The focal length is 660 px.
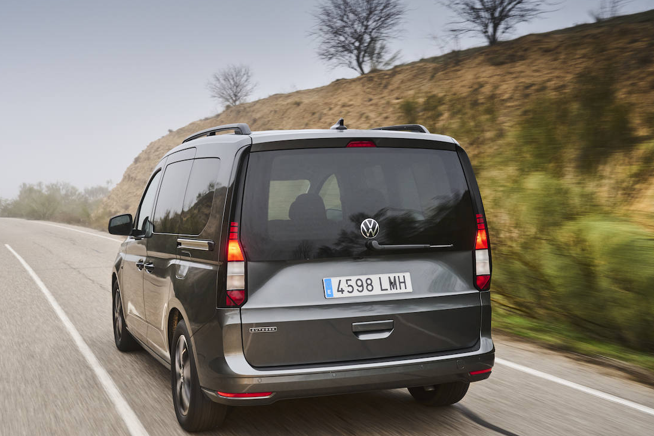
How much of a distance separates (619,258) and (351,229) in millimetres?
3918

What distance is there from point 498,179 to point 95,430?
6.78m

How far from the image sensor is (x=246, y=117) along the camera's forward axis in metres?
40.6

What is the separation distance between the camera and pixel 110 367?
6.05 m

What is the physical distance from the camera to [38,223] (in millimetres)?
38094

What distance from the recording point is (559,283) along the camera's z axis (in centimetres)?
751

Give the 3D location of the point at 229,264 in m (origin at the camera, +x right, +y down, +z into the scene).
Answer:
(-0.55, 0.26, 3.73)

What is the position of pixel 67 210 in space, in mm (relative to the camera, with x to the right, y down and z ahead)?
(-20032, -565, 50048)

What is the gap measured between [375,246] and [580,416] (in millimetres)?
2010

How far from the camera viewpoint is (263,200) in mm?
3838

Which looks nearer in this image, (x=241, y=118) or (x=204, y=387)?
(x=204, y=387)

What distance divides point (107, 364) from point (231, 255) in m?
3.11

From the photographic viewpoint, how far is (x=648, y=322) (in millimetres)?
6440

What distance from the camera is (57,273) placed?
13.5 m

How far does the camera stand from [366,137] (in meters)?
4.08

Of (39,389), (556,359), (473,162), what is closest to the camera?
(39,389)

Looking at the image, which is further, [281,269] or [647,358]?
[647,358]

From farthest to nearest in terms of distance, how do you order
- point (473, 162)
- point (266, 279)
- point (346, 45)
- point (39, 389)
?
1. point (346, 45)
2. point (473, 162)
3. point (39, 389)
4. point (266, 279)

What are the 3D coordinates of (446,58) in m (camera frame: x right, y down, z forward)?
(4.89, -6.57, 27.64)

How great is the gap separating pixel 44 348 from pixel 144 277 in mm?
2176

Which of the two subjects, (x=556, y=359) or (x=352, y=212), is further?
(x=556, y=359)

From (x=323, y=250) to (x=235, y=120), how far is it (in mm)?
38839

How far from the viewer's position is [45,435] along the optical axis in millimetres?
4227
